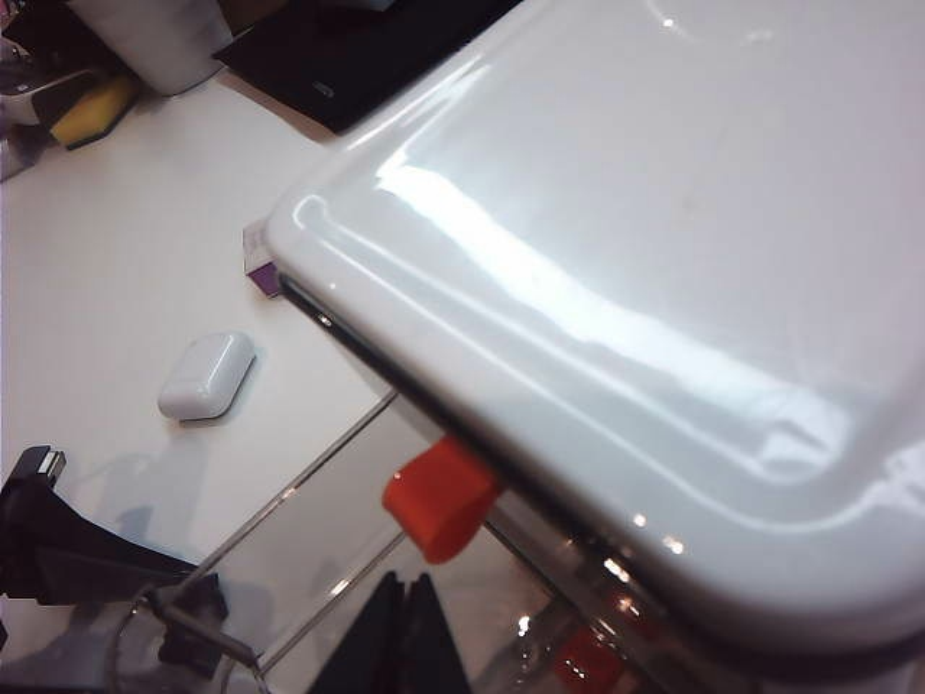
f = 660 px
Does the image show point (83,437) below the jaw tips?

no

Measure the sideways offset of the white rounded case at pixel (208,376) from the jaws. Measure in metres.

left 0.139

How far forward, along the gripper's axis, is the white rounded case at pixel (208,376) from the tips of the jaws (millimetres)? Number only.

232

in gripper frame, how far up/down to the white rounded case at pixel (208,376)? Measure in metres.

down 0.121

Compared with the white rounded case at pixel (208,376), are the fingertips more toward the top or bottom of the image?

bottom

